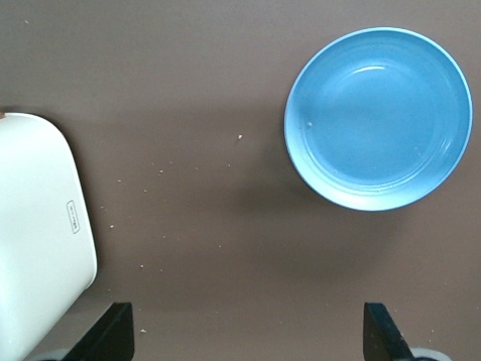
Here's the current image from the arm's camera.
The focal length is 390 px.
Query: Please report the left/right offset of the toaster at (9,240) from the gripper.
Result: Left by 22.0 cm
Query: how far ahead along the gripper direction is the toaster at (9,240)
Result: 17.1 cm
